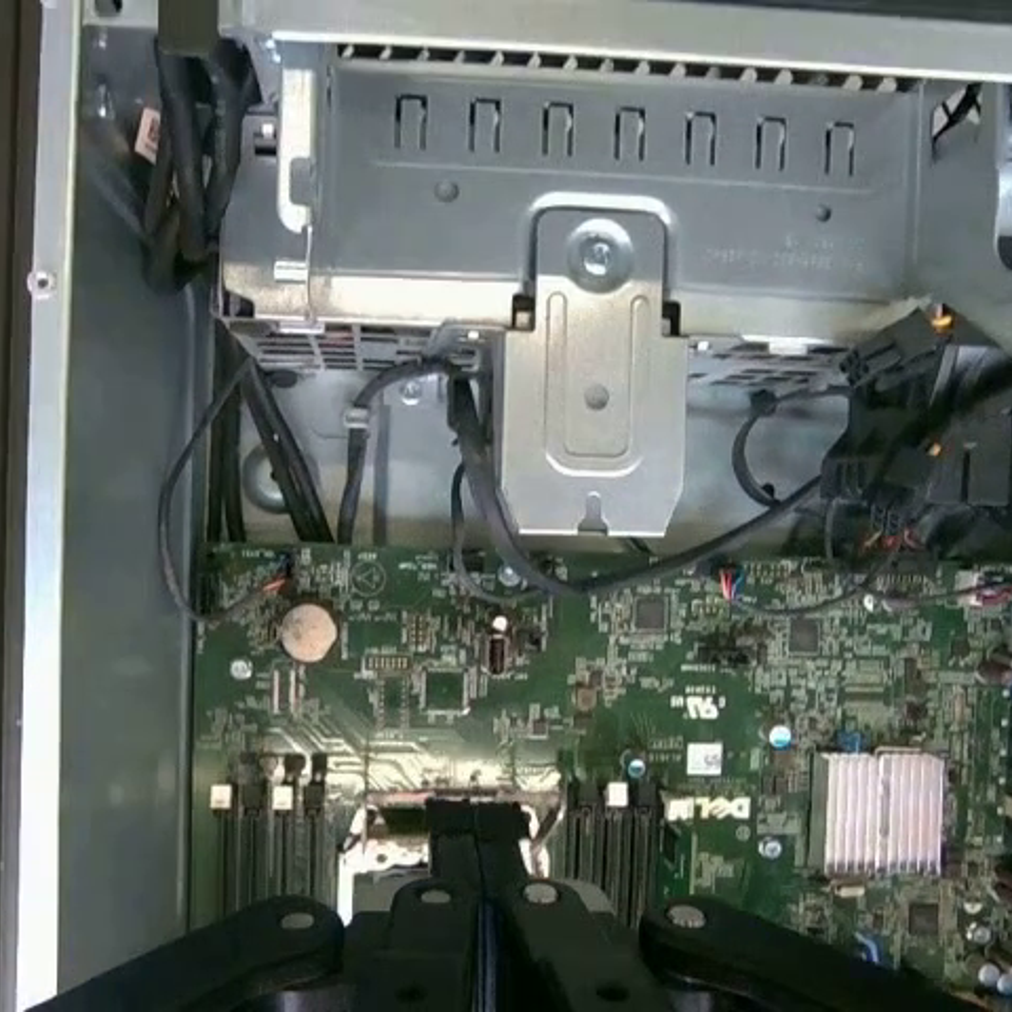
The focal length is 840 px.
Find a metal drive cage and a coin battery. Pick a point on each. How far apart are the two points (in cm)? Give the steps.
Metal drive cage: pixel (597, 317), depth ≈ 21.9 cm
Coin battery: pixel (306, 625), depth ≈ 29.3 cm
Offset across the image ≈ 12.5 cm
Depth offset = 29.3 - 21.9 = 7.4 cm
Distance = sqrt(offset across the image^2 + depth offset^2) = sqrt(12.5^2 + 7.4^2) = 14.5 cm
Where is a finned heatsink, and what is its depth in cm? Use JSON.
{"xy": [886, 810], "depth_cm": 30.4}
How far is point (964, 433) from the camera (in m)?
0.227
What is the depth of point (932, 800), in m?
0.305
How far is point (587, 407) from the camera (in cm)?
21.9
